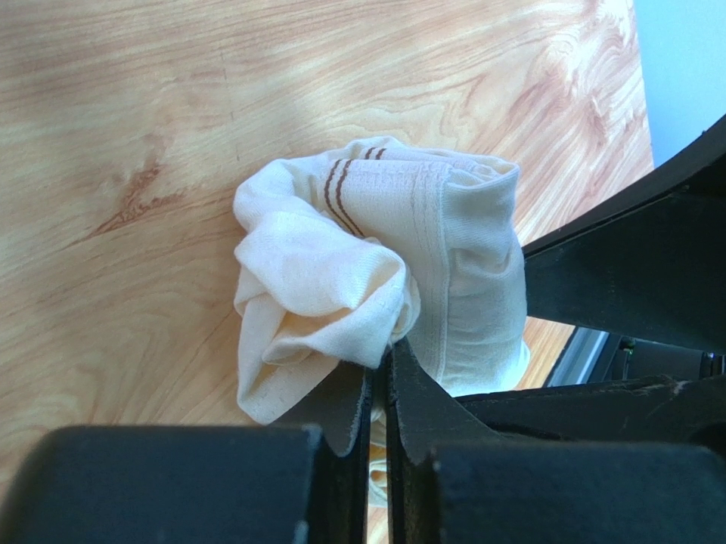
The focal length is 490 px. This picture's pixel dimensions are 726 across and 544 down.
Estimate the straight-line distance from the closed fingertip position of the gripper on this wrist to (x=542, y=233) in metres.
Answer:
0.192

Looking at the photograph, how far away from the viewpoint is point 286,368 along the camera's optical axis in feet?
0.392

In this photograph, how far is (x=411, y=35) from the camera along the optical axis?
0.205 m

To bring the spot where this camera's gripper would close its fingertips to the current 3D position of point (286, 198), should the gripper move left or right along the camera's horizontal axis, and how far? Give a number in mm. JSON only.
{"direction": "left", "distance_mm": 26}

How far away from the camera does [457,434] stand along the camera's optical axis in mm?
76

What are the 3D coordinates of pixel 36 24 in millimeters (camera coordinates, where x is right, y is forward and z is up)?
(-71, 110, 54)

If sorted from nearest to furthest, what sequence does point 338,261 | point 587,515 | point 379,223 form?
point 587,515
point 338,261
point 379,223

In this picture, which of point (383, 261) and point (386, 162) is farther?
point (386, 162)

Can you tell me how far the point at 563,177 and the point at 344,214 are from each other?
24.7cm

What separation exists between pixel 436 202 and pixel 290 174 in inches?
1.73

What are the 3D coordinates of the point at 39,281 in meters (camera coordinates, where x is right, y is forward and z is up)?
(-0.071, 0.110, -0.002)

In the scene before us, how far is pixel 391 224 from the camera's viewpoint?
0.125 metres

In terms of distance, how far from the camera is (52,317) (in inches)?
4.41

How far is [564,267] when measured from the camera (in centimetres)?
13.7

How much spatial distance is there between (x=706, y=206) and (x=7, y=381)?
159 mm

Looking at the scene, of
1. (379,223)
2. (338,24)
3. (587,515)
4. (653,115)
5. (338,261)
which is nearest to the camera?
(587,515)

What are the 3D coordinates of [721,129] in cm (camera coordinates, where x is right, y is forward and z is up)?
(8.2, 10.8, 3.3)

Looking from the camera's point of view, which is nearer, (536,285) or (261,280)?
(261,280)

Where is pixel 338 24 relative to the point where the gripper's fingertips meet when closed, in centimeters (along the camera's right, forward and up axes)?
(-1.4, 2.6, 10.9)

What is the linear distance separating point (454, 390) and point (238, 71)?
11.4cm

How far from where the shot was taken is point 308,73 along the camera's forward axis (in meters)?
0.166

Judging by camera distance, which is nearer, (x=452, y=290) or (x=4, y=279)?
(x=4, y=279)

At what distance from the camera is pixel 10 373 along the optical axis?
0.350 ft

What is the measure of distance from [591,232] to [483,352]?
45mm

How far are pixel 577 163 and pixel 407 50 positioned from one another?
0.643 feet

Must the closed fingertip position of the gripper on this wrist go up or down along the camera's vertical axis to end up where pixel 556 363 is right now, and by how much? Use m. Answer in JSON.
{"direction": "down", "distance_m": 0.041}

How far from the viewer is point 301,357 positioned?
11.6 centimetres
